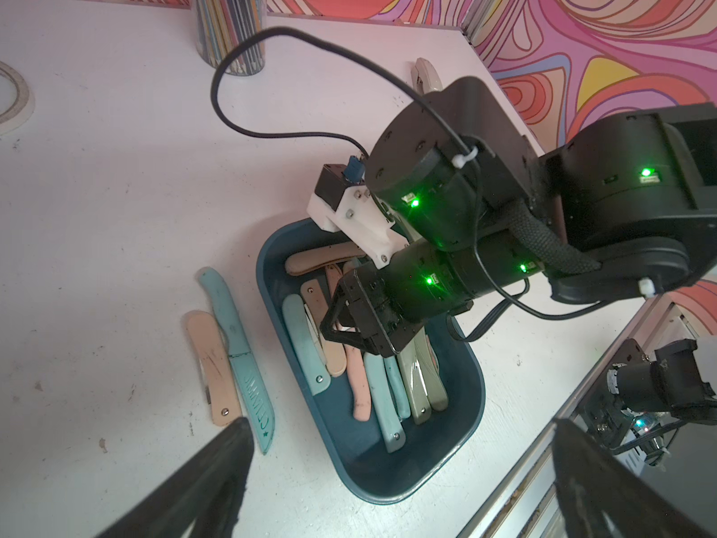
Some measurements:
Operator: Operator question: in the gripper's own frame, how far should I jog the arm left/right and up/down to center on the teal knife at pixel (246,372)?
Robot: Left 13.5 cm, then down 11.4 cm
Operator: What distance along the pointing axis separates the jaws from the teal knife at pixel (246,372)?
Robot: ~13.7 cm
